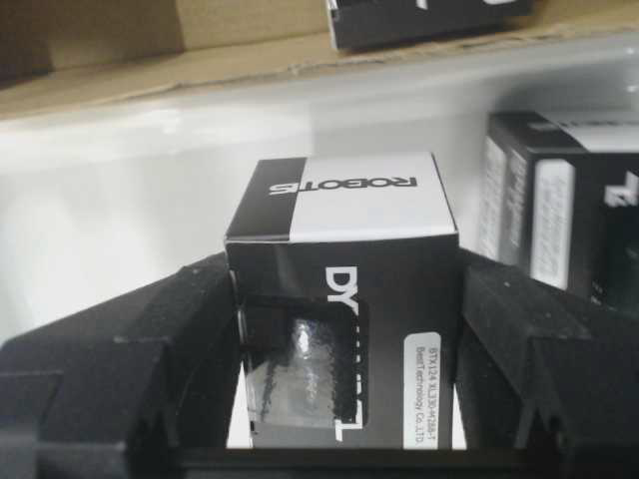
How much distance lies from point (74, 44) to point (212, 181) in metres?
0.063

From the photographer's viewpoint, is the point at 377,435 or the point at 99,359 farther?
the point at 377,435

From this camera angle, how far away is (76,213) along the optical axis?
0.761 ft

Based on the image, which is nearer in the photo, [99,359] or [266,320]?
[99,359]

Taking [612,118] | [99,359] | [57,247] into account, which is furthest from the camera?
[57,247]

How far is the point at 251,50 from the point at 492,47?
0.261ft

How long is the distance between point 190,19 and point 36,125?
0.063 metres

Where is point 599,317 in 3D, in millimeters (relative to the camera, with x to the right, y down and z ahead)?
(43, 11, 99)

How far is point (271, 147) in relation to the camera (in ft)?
0.723

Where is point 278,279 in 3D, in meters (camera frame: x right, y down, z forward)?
(-0.008, 0.006, 0.131)

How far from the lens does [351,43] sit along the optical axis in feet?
0.504

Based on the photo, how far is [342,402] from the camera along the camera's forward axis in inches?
5.61

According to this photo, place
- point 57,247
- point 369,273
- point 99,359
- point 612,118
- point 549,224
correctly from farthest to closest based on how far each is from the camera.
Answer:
point 57,247, point 612,118, point 549,224, point 369,273, point 99,359

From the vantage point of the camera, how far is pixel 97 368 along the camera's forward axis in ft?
0.269

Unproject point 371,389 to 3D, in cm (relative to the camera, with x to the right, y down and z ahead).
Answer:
(1.2, 3.1, 14.0)

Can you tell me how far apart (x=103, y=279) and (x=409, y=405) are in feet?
0.469

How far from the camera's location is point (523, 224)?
0.169m

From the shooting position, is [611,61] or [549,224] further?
[611,61]

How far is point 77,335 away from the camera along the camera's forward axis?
0.092 metres

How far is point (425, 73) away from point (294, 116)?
4.5 centimetres

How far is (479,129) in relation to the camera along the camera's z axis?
0.213m

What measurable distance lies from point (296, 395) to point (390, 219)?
0.045m

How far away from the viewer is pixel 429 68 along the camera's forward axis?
0.672 ft
